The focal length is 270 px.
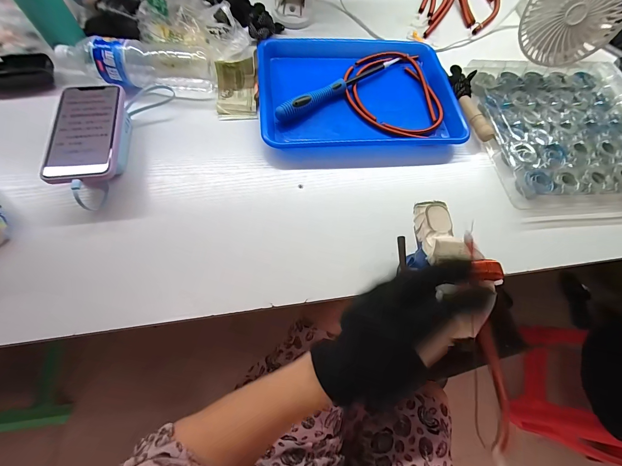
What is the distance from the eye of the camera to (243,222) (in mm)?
424

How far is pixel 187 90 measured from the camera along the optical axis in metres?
0.47

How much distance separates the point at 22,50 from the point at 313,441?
81.2 cm

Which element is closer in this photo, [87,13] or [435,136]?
[435,136]

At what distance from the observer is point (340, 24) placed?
1.916ft

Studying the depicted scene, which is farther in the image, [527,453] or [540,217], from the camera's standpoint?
[527,453]

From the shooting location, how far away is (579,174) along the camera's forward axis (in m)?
0.44

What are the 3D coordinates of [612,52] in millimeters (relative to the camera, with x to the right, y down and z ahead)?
(669, -400, 609)

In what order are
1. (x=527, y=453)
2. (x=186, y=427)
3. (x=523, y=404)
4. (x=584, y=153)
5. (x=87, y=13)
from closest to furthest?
1. (x=186, y=427)
2. (x=584, y=153)
3. (x=87, y=13)
4. (x=523, y=404)
5. (x=527, y=453)

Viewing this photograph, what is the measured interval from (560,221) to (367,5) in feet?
1.93

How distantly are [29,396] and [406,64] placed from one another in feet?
3.99

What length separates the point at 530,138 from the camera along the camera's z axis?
45.2 cm

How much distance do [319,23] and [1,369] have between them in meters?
1.03

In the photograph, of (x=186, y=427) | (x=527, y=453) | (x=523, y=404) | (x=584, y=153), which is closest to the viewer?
(x=186, y=427)

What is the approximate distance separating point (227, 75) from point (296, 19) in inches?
8.74

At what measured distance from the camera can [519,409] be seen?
38.41 inches

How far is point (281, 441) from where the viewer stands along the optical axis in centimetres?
38.4

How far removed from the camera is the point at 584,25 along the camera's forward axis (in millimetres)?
452

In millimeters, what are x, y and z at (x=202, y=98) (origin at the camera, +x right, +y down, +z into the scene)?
(-185, -229, 466)

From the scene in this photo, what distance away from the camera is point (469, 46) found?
0.59m

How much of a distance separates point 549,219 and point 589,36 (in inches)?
13.06

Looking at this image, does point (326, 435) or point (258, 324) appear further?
point (258, 324)

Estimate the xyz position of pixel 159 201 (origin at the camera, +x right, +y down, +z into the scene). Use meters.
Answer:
(-0.218, -0.045, 0.394)
